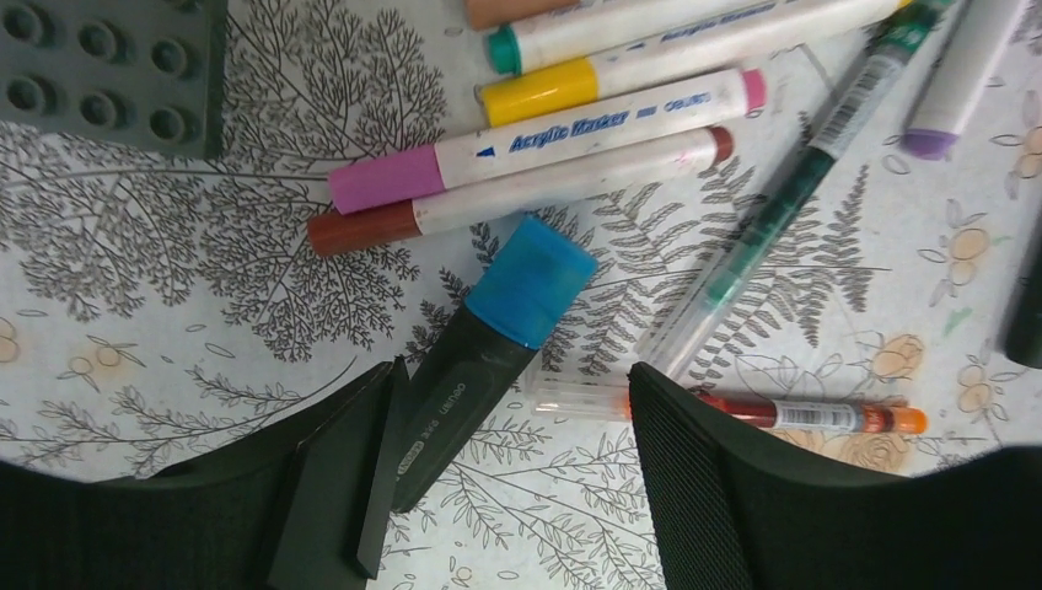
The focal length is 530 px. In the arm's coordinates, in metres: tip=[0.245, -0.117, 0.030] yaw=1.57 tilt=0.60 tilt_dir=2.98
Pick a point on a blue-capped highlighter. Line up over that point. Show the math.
Blue-capped highlighter: at (530, 279)
Going straight down, the gripper lands at: (514, 360)
Gap right in the image ≈ 0.005 m
Gap up in the image ≈ 0.024 m
Image right, in the arm's axes = (cos(yaw), sin(yaw)) = (cos(1.57), sin(1.57)) = (0.001, 1.000)
Image up, in the arm's axes = (-sin(yaw), cos(yaw)) = (-1.000, 0.001)
Move = gap right × image right + gap up × image up = 0.005 × (0.001, 1.000) + 0.024 × (-1.000, 0.001) = (-0.024, 0.005) m
New position = tip + move = (0.245, -0.117) + (-0.024, 0.005) = (0.221, -0.112) m
Length of the move = √((-0.024)² + 0.005²) = 0.025 m
Already lined up (within 0.02 m)? 0.025 ≥ 0.02, so no
